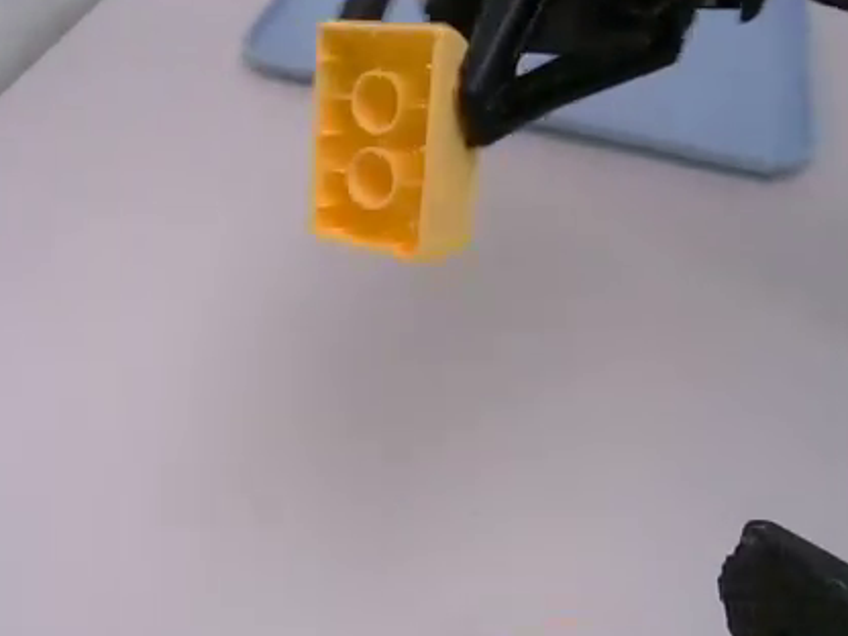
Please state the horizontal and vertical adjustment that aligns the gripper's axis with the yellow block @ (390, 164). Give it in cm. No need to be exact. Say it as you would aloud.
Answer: right: one centimetre, up: two centimetres
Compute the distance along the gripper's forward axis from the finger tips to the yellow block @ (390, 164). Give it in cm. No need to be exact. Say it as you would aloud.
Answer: eight centimetres
